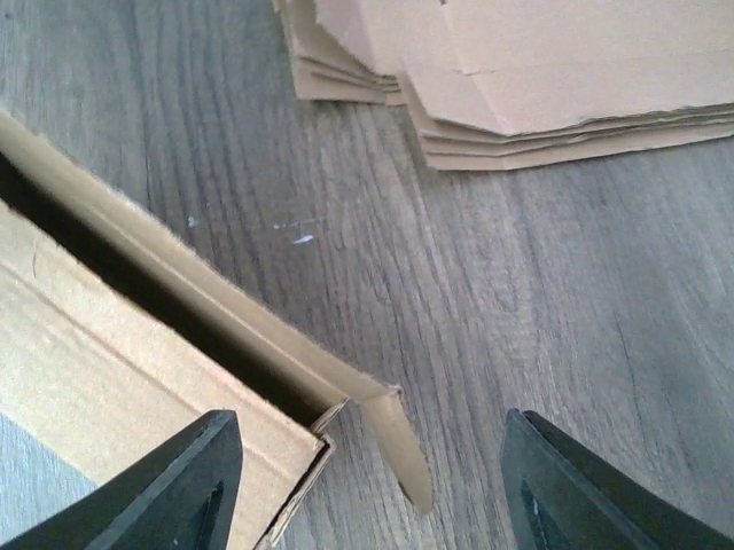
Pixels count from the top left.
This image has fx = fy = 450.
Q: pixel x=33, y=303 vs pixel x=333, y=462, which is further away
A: pixel x=333, y=462
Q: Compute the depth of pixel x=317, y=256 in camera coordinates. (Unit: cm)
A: around 26.0cm
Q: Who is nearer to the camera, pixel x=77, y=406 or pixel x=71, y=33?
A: pixel x=77, y=406
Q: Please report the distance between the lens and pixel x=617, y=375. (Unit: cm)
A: around 26.9cm
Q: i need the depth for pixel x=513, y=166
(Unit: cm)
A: around 29.0cm
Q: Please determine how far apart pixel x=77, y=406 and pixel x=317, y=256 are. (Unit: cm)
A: around 14.6cm
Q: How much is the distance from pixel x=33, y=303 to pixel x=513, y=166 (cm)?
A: around 26.3cm
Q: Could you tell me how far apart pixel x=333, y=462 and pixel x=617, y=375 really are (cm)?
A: around 17.8cm
